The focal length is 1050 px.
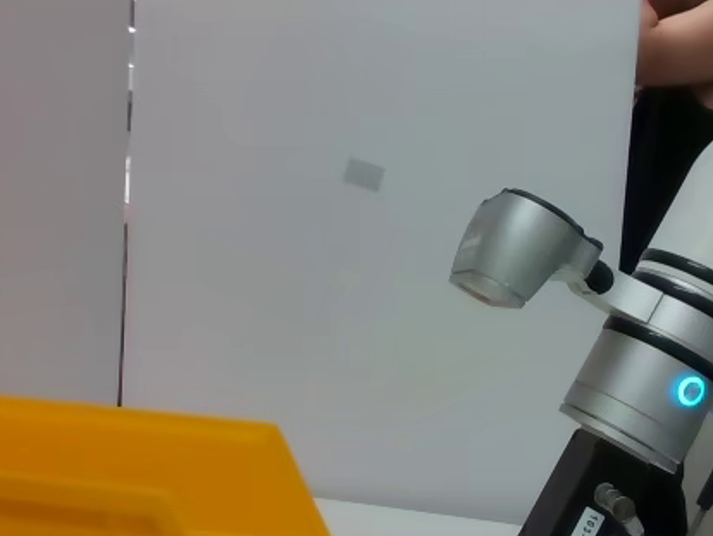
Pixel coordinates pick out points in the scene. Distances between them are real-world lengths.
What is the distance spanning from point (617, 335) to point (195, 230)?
470 millimetres

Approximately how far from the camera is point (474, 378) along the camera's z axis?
2.699 feet

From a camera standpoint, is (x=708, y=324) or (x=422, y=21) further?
(x=422, y=21)

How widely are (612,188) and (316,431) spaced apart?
30.5 cm

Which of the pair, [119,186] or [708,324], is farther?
[119,186]

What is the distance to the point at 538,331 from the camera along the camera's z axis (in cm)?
81.0

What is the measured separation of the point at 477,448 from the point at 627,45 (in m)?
0.330

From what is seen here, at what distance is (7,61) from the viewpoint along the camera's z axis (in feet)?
2.355

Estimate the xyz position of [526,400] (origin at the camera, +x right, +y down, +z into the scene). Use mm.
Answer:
(133, 104, 815)

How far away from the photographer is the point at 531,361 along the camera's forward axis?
2.666 ft

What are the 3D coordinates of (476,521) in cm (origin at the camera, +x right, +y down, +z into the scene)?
(9.2, 19.5, 79.7)

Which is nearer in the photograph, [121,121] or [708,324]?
[708,324]

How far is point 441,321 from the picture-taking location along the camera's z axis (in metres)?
0.825

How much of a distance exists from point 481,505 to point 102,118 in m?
0.426

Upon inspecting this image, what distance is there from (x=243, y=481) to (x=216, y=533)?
0.104 feet

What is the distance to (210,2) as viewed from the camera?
0.851 metres

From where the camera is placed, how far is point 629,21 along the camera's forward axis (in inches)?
30.95

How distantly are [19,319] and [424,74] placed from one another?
1.147 feet

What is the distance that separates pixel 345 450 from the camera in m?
0.848

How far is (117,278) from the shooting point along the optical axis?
2.863 ft

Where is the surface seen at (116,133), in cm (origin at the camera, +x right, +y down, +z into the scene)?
(-19.1, -10.7, 85.7)
